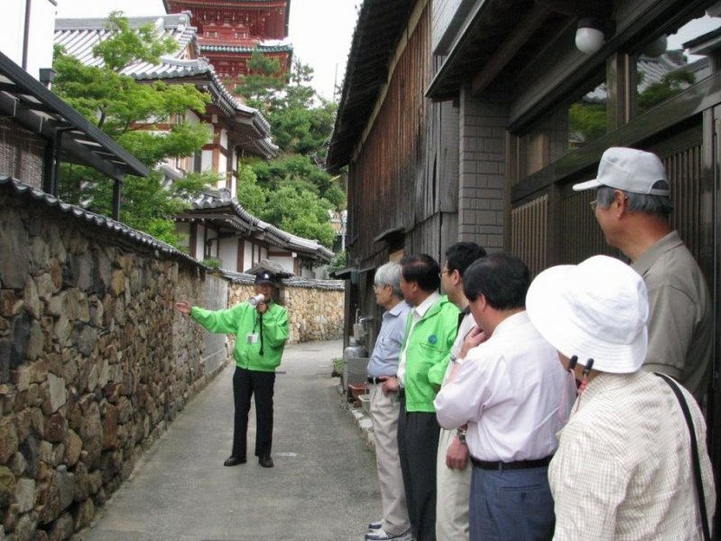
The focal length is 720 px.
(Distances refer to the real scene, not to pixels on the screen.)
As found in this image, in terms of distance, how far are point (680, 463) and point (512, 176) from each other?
421cm

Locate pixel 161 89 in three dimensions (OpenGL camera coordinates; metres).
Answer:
(-3.42, 3.11, -12.26)

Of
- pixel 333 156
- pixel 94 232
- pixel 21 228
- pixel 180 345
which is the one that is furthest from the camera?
pixel 333 156

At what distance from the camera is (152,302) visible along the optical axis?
8.33 m

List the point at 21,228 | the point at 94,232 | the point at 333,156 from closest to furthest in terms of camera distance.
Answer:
the point at 21,228 < the point at 94,232 < the point at 333,156

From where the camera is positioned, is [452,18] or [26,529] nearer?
[26,529]

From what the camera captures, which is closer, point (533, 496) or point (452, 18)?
point (533, 496)

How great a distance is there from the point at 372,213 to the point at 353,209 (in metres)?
3.51

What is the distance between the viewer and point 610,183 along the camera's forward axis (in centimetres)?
283

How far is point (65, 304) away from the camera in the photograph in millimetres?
4896

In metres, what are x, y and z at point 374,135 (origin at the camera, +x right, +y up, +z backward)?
(0.25, 2.33, -12.32)

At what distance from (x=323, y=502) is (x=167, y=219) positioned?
7.43 m

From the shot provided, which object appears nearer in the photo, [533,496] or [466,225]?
[533,496]

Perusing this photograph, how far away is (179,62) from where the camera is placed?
20088mm

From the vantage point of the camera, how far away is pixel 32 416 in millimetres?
4198

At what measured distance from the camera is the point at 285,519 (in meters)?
5.92

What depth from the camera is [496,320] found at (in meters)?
3.09

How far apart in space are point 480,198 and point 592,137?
68.0 inches

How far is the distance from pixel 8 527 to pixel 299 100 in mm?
36340

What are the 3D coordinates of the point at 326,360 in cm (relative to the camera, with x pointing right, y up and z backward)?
(-100, -263, -2080)

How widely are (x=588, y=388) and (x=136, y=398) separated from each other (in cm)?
625

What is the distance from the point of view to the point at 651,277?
2.62m

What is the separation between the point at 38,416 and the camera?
170 inches
